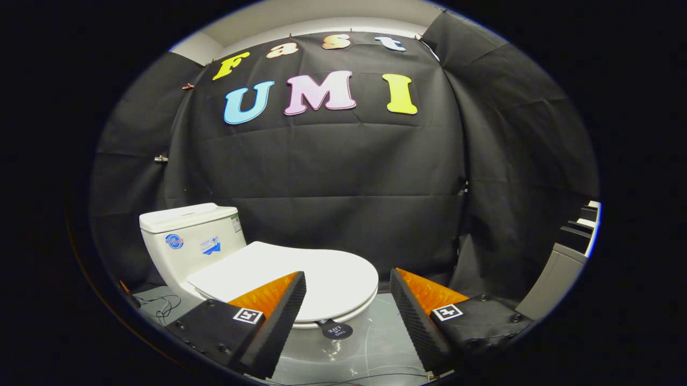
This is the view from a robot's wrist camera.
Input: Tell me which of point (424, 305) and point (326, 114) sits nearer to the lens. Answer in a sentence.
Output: Of point (424, 305) and point (326, 114), the camera is closer to point (424, 305).
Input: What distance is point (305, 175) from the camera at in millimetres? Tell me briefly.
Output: By my estimate, point (305, 175) is 753 millimetres from the camera.
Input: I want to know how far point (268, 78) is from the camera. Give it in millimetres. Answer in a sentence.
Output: In this image, the depth of point (268, 78) is roughly 699 millimetres.
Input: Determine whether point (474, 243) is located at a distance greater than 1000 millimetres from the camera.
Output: No.
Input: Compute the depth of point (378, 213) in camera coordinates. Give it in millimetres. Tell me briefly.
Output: The camera depth at point (378, 213) is 776 millimetres.
